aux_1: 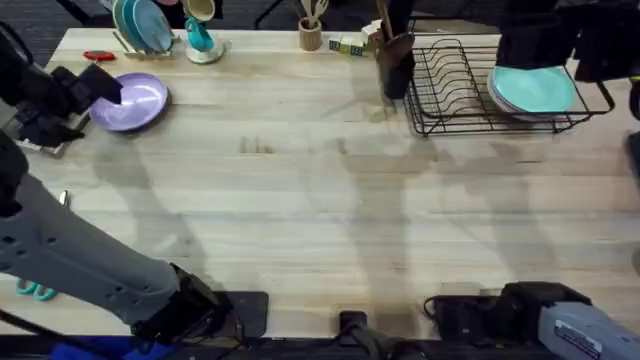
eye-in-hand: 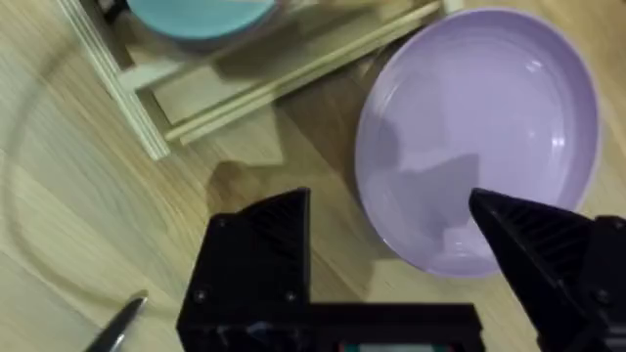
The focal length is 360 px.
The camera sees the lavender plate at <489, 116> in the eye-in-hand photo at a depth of 25 cm.
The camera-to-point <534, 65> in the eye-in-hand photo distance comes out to 24 cm.
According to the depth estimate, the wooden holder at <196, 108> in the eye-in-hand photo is 21 cm from the camera.
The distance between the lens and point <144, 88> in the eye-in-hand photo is 19 cm.
